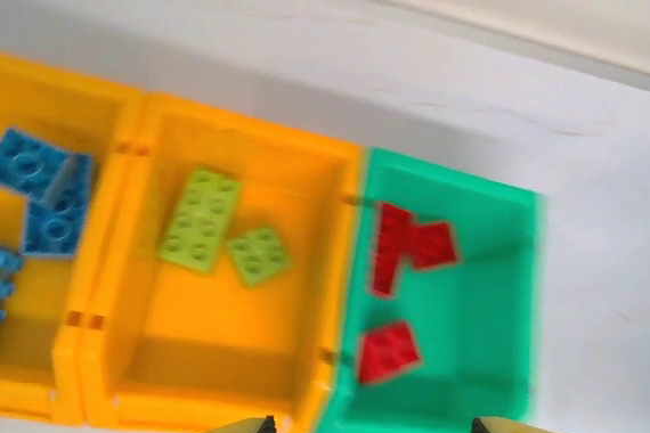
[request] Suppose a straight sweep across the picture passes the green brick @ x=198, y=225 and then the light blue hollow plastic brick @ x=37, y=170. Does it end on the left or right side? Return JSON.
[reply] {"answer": "left"}
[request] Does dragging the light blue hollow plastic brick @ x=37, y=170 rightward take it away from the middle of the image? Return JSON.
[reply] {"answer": "no"}
